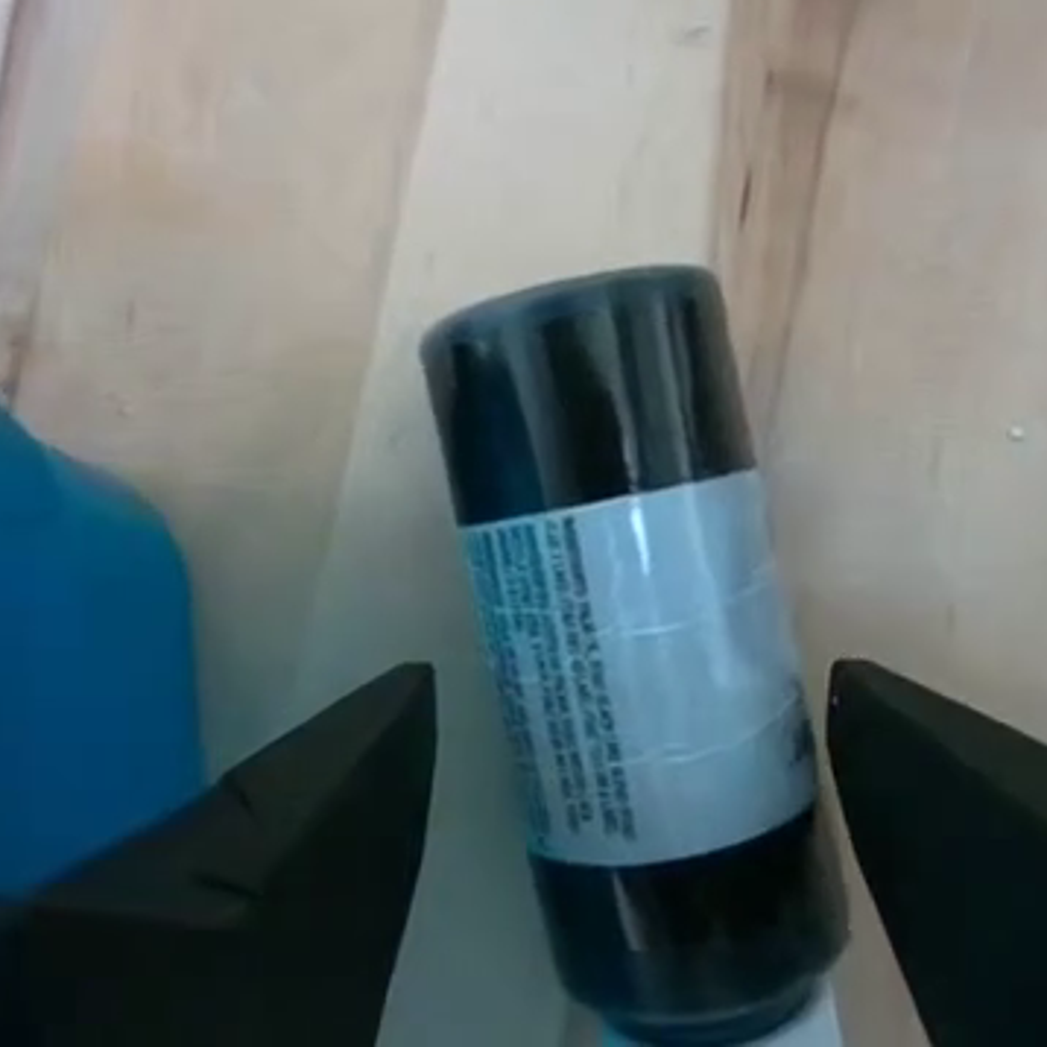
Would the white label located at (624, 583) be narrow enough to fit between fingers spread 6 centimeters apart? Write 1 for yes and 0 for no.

1

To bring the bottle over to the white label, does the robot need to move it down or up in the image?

down

